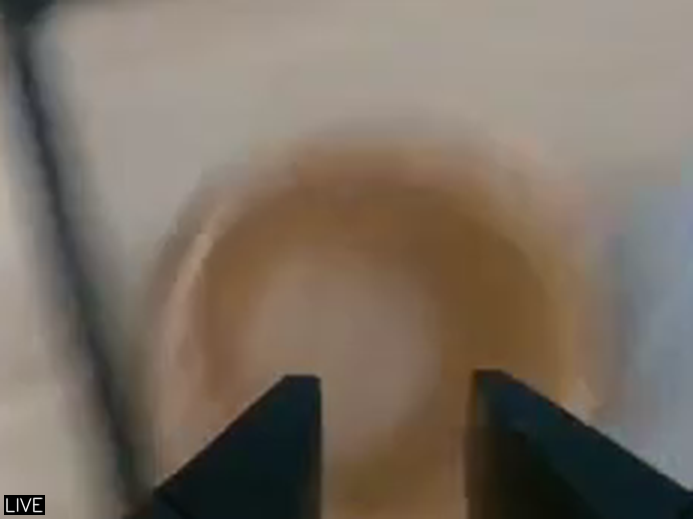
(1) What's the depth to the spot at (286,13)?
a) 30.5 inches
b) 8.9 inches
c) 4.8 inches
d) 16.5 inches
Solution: d
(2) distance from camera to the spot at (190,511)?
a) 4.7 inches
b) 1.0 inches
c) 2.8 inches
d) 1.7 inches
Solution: c
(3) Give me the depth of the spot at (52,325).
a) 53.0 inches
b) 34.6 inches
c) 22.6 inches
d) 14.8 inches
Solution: d
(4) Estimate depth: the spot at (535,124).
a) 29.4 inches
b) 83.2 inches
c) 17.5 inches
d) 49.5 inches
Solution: c
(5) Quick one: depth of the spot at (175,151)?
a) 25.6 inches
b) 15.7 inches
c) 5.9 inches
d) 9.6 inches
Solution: b
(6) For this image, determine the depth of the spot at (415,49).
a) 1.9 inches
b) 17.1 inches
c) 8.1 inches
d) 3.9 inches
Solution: b
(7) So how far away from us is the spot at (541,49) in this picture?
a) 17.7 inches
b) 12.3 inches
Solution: a
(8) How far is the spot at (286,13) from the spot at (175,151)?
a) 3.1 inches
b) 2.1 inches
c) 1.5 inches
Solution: a
